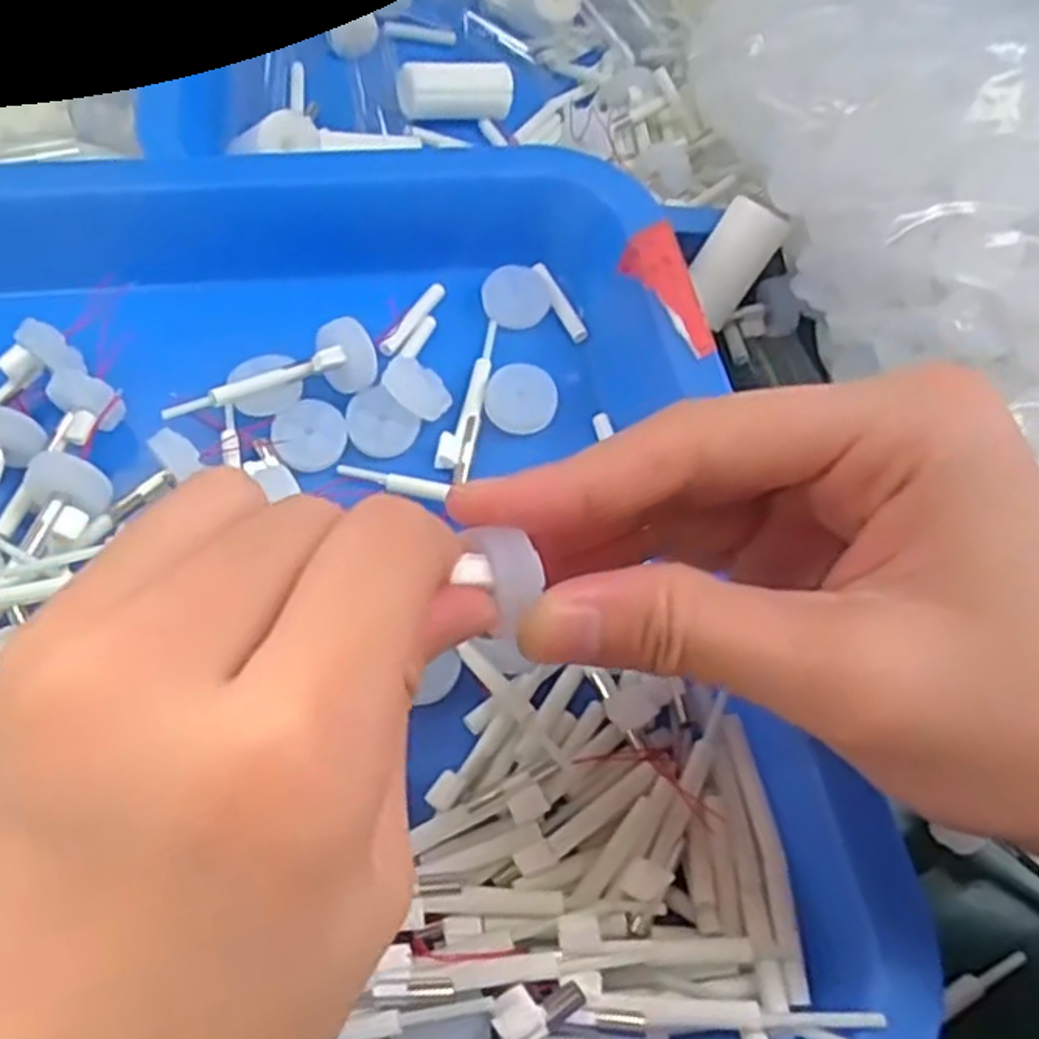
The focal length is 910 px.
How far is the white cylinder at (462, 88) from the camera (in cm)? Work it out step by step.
Edge pixels: (395, 90), (514, 90)
Real size ~ 4.5 cm
Size in pixels = 514 - 395 = 119 px
Depth = focal length * real size / size in pixels = 910 * 4.5 / 119 = 34.4 cm
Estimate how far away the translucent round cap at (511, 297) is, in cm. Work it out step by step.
Edge pixels: (480, 298), (551, 298)
Real size ~ 2.2 cm
Size in pixels = 551 - 480 = 71 px
Depth = focal length * real size / size in pixels = 910 * 2.2 / 71 = 28.2 cm
